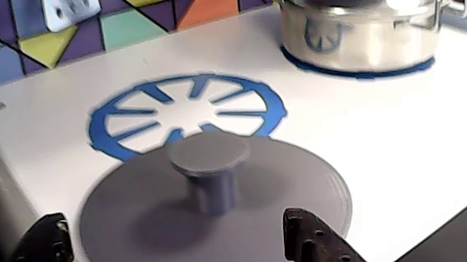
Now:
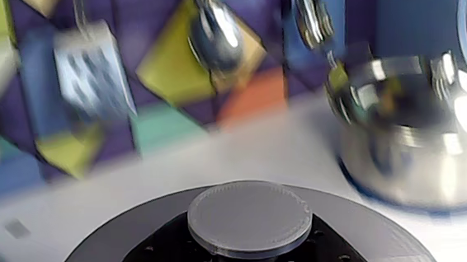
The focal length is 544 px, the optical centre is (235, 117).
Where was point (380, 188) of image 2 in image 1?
[316, 61]
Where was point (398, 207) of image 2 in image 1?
[331, 74]
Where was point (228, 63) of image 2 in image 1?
out of view
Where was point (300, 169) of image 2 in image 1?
[248, 55]
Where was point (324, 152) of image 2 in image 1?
[270, 43]
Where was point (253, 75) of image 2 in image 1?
out of view
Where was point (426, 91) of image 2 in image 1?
out of view
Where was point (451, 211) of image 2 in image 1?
[376, 76]
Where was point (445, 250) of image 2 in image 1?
[366, 103]
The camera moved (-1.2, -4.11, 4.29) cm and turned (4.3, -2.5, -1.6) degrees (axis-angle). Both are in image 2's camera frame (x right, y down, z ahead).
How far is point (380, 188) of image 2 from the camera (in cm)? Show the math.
In image 1: (316, 61)
Lens distortion: small
With the camera's turn undone = (316, 61) rotated by (-4.3, 2.5, 1.6) degrees = (341, 104)
Shift in y = 104 - 188 = -84 px
Pixels from centre = 104 - 117 = -13 px
Depth = (focal length * move down - pixels from centre * move ahead) / shift = (544 * (-4.11) - (-13) * 4.29) / (-84) = (-2235.84 - (-55.77)) / (-84) = -2180.07 / (-84) = 26.0 cm
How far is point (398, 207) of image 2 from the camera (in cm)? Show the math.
In image 1: (331, 74)
Lens distortion: small
With the camera's turn undone = (331, 74) rotated by (-4.3, 2.5, 1.6) degrees = (356, 118)
Shift in y = 118 - 207 = -89 px
Pixels from centre = 118 - 117 = 1 px
Depth = (focal length * move down - pixels from centre * move ahead) / shift = (544 * (-4.11) - 1 * 4.29) / (-89) = (-2235.84 - 4.29) / (-89) = -2240.13 / (-89) = 25.2 cm
